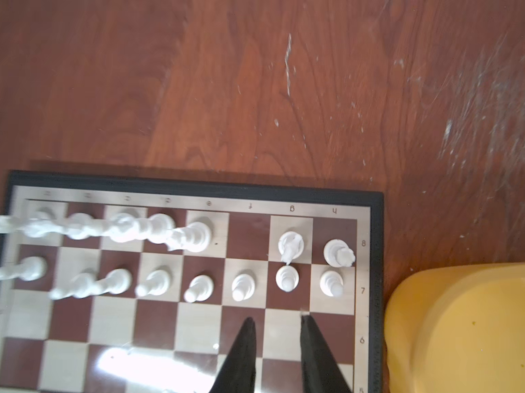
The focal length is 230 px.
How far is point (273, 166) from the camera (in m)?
0.192
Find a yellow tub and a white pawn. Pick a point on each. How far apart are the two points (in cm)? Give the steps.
Yellow tub: at (495, 335), depth: about 17.0 cm
White pawn: at (287, 278), depth: about 15.8 cm
Offset across the image: about 16.1 cm
Depth offset = 17.0 - 15.8 = 1.2 cm
Straight-line distance = sqrt(offset across the image^2 + depth offset^2) = sqrt(16.1^2 + 1.2^2) = 16.1 cm
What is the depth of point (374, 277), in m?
0.164
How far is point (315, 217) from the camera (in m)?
0.171
